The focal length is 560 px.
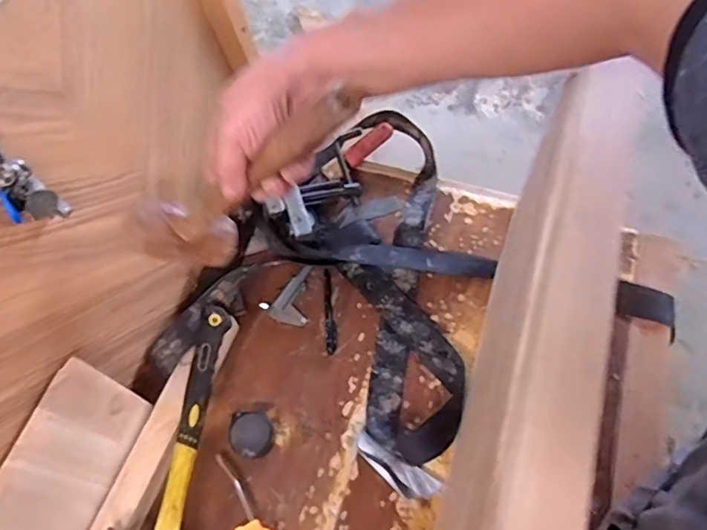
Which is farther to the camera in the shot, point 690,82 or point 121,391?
point 121,391

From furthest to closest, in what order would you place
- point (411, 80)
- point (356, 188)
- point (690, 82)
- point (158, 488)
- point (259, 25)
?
point (259, 25) > point (356, 188) > point (158, 488) > point (411, 80) > point (690, 82)

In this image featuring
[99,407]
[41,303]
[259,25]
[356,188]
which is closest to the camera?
[41,303]

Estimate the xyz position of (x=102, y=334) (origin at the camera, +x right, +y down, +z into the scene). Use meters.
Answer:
(-0.301, 0.083, 0.678)

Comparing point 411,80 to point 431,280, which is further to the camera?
point 431,280

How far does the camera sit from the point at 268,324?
2.665 ft

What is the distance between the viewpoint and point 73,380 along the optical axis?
59.8 cm

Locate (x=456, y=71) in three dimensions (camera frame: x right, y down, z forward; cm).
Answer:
(7.0, -13.2, 38.6)

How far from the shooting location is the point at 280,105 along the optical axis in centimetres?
40.8

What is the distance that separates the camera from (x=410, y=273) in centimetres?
83.9

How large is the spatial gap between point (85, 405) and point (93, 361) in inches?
2.80

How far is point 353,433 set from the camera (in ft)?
2.405

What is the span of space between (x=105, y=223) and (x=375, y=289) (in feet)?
1.246

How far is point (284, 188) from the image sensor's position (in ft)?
1.475

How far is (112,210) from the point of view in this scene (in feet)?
2.035

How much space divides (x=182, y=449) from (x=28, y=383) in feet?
0.667

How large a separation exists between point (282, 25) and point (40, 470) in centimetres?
200.1

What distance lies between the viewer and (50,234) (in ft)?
1.803

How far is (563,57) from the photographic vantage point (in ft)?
1.150

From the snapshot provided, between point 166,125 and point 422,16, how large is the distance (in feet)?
1.384

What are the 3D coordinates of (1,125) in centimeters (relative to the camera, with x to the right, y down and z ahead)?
(-29.6, -11.7, 47.4)

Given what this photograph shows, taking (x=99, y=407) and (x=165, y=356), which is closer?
(x=99, y=407)

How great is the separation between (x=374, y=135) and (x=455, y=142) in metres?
1.129
